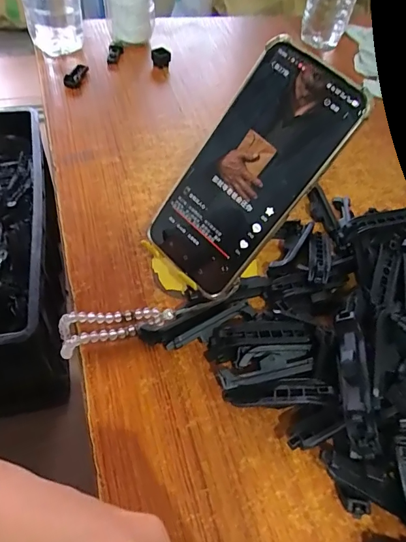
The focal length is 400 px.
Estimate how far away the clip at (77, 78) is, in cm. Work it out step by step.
Edges: (82, 64), (69, 88)
Real span ≈ 3.4 cm
Apparent span = √((82 − 69)² + (88 − 64)²) = 27 px
Distance = focal length × real span ÷ apparent span = 400 × 3.4 ÷ 27 = 50.4 cm
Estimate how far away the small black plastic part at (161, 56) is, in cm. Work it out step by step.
Edges: (161, 47), (161, 69)
Real span ≈ 2.9 cm
Apparent span = 69 − 47 = 22 px
Distance = focal length × real span ÷ apparent span = 400 × 2.9 ÷ 22 = 52.7 cm
